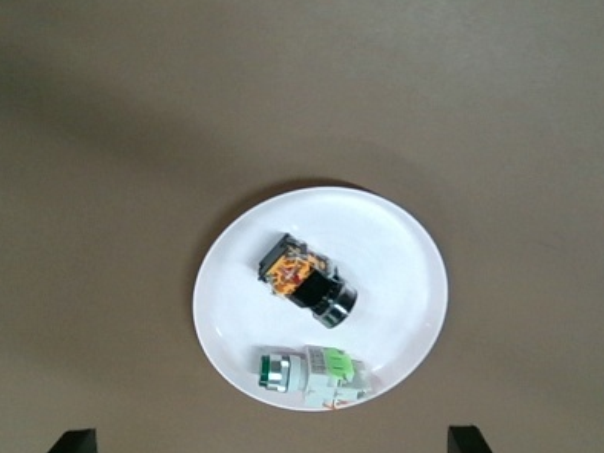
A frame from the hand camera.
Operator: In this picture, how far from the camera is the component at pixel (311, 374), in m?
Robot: ~0.428 meters
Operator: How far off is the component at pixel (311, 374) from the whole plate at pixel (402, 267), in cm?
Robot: ~10.2 centimeters
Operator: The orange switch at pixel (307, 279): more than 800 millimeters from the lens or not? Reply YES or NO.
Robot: NO
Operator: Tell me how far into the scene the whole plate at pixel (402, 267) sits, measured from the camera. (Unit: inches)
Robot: ~17.1 inches
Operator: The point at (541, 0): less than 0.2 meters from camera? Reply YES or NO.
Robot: NO
